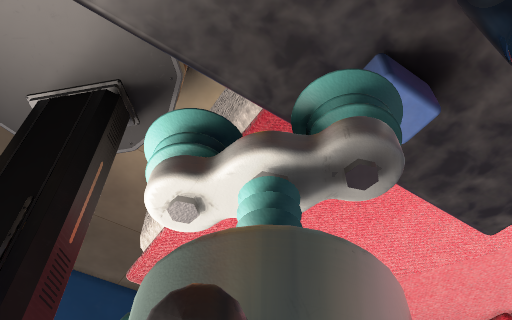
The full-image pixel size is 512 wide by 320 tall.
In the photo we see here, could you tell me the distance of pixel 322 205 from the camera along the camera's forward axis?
0.950 m

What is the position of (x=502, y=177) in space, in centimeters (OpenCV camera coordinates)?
(33.3, 2.4, 58.2)

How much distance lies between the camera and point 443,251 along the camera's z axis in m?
1.058

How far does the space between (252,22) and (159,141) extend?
13.29 inches

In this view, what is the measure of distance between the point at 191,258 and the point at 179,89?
102.7 cm

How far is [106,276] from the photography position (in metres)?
2.034

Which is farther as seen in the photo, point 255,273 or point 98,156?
point 98,156

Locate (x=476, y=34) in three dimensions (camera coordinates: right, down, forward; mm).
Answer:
(229, -130, 448)

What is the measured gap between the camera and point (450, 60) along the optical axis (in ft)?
1.533

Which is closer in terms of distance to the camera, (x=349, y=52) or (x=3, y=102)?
(x=349, y=52)

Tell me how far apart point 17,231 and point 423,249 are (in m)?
0.877

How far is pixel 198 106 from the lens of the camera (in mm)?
1397

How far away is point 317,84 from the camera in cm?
12.1

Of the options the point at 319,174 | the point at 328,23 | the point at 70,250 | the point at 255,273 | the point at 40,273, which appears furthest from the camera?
the point at 70,250

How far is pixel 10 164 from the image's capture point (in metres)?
0.870

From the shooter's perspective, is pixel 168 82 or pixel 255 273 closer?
pixel 255 273

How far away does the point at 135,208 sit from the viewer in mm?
1720

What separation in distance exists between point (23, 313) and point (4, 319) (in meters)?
0.025

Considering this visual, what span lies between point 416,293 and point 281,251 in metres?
1.251

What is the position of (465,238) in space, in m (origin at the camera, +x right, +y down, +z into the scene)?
(0.497, 0.186, 1.024)

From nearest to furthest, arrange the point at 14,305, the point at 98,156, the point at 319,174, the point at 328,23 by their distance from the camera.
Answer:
the point at 319,174
the point at 328,23
the point at 14,305
the point at 98,156

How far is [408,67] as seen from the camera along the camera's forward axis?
0.473m

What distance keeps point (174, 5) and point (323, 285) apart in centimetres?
41.6
